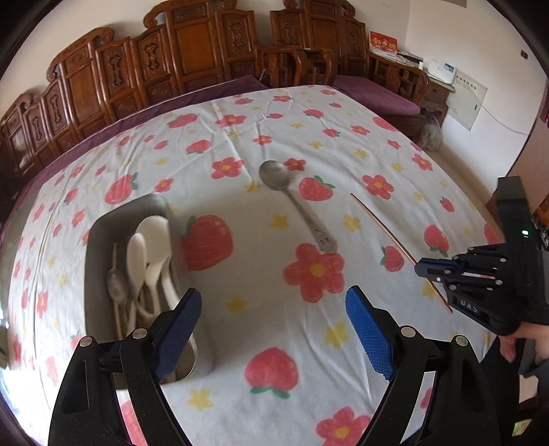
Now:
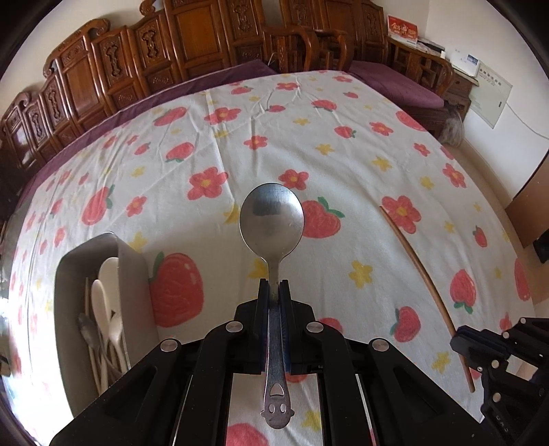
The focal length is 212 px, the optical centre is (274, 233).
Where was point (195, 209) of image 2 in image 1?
[220, 185]
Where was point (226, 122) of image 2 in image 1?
[236, 125]
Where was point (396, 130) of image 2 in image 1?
[373, 131]
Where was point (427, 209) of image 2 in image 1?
[398, 184]
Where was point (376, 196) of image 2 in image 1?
[358, 175]
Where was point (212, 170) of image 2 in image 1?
[230, 159]
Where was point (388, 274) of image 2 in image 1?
[372, 224]
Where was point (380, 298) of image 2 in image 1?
[368, 239]
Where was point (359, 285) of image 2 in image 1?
[351, 230]
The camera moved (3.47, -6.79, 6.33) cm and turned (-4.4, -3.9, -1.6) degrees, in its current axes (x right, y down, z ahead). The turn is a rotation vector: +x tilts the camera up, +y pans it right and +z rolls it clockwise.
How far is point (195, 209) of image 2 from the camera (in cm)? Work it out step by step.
In image 1: (220, 185)
Lens distortion: small
Corrected for the turn = (220, 185) rotated by (4.4, 3.9, 1.6) degrees = (236, 167)
Shift in y = 167 − 209 = -42 px
Pixels from centre = 167 − 233 = -66 px
Depth = (focal length × move down − pixels from centre × move ahead) / shift = (212 × (-6.79) − (-66) × 6.33) / (-42) = (-1439.48 − (-417.78)) / (-42) = -1021.7 / (-42) = 24.3 cm
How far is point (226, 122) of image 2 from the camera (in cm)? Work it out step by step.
In image 1: (236, 125)
Lens distortion: too large to triangulate
Depth by eye ≈ 32.4 cm
